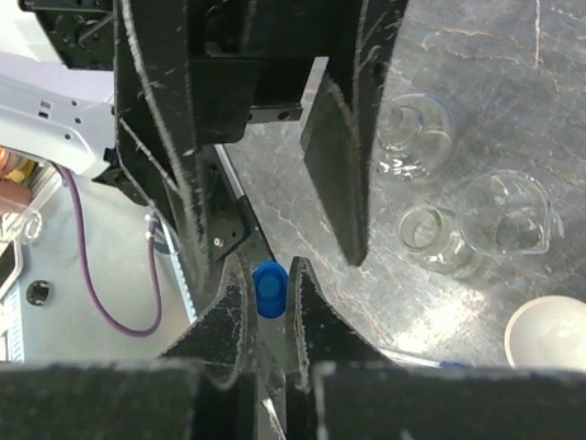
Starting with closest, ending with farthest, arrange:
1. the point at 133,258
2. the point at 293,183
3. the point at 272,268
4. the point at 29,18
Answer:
the point at 272,268 < the point at 29,18 < the point at 293,183 < the point at 133,258

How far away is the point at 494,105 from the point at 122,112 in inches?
12.60

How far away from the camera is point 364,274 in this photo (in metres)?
0.441

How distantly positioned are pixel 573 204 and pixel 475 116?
10.9 cm

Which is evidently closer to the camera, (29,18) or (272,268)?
(272,268)

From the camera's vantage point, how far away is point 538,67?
0.393 metres

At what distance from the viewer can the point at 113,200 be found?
72.2 centimetres

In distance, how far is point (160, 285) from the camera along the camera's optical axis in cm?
60.6

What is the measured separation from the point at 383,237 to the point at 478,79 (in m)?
0.159

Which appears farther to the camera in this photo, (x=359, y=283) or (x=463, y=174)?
(x=359, y=283)

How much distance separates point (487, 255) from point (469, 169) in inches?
2.95

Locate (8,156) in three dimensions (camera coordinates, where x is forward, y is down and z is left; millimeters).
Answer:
(891, -117, 524)

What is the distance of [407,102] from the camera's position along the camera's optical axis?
456mm

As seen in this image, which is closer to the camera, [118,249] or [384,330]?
[384,330]

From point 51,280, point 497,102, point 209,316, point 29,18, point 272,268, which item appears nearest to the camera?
point 209,316

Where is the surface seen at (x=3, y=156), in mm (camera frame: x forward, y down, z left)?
(885, -116, 530)

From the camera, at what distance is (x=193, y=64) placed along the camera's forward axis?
19.5 cm

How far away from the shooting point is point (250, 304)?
0.348 feet

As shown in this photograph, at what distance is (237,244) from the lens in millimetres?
539

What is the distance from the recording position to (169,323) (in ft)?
1.896

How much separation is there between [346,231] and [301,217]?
286 mm

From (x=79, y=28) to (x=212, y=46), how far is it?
122 millimetres

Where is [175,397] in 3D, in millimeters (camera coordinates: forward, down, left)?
(34, 12, 8)
